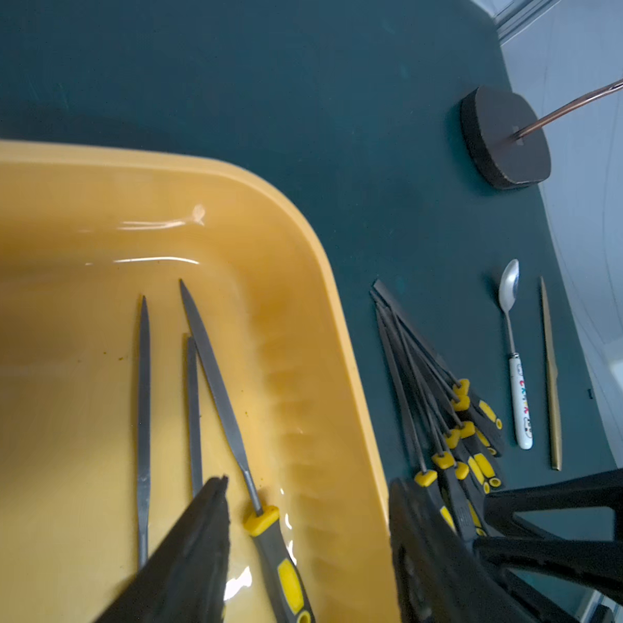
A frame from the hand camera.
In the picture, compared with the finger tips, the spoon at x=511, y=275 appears higher.
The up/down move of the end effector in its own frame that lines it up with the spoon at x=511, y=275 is 2 inches down.
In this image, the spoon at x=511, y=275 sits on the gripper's right.
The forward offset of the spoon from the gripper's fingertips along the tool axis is 11 inches.
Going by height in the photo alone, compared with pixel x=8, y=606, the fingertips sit higher.
